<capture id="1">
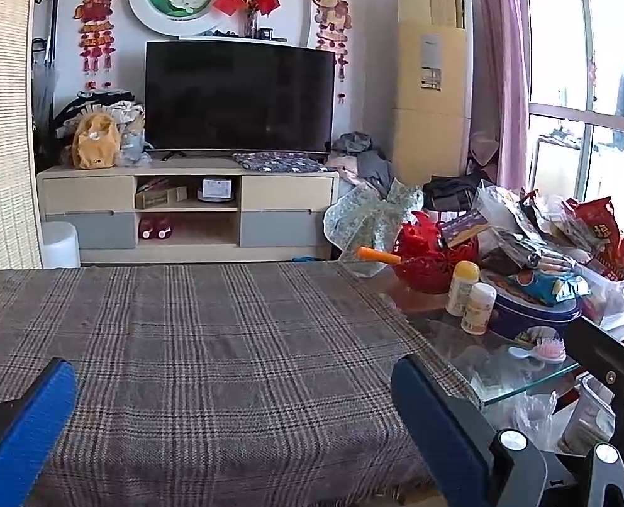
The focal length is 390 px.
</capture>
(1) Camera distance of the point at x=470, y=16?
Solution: Close to 1766 mm.
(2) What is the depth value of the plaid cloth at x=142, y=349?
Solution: Maybe 506 mm.
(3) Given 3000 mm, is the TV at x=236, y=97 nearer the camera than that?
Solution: yes
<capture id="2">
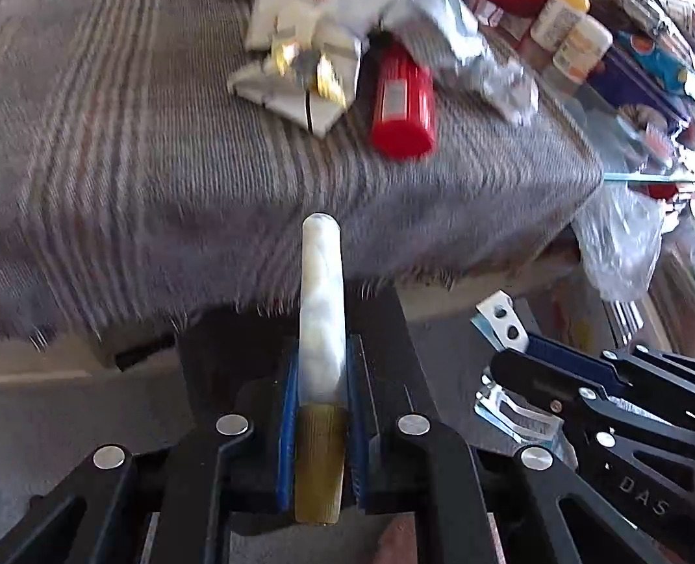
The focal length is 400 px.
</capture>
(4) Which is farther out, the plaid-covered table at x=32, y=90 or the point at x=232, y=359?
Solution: That would be the point at x=232, y=359.
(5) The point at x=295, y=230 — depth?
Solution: 212 mm.
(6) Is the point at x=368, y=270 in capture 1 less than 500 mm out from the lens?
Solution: no
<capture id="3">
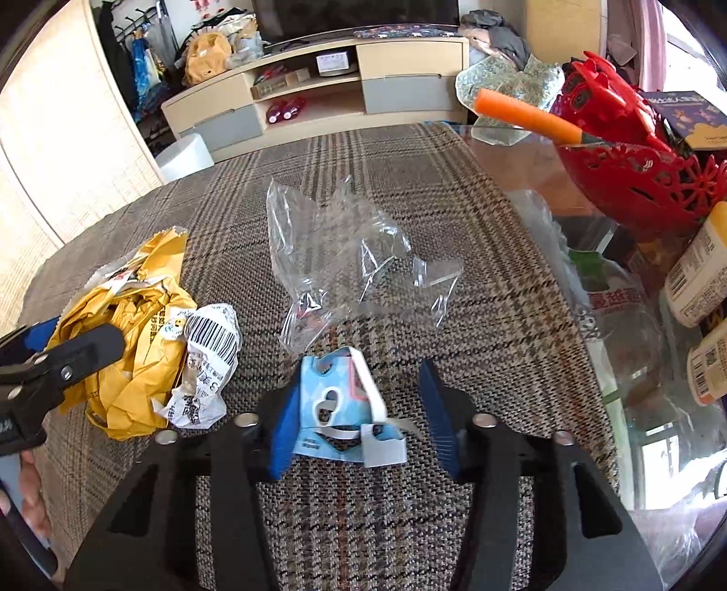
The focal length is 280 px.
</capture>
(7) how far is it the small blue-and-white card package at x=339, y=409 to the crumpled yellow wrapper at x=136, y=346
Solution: Straight line: 110 mm.
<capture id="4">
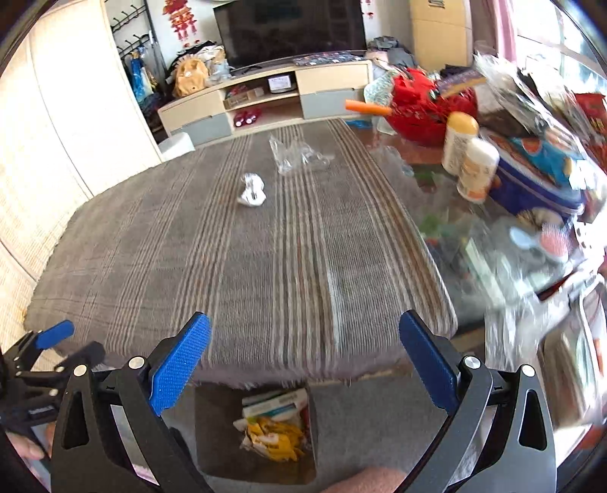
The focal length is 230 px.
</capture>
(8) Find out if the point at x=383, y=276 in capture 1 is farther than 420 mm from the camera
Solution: yes
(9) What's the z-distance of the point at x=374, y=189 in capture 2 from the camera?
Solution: It's 203 mm away.
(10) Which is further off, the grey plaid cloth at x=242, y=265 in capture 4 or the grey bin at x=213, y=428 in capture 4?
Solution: That's the grey bin.
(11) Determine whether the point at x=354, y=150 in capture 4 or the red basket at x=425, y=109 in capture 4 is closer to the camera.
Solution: It looks like the red basket at x=425, y=109 in capture 4 is nearer.
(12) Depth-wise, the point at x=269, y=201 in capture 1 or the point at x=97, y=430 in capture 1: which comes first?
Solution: Closer: the point at x=97, y=430 in capture 1
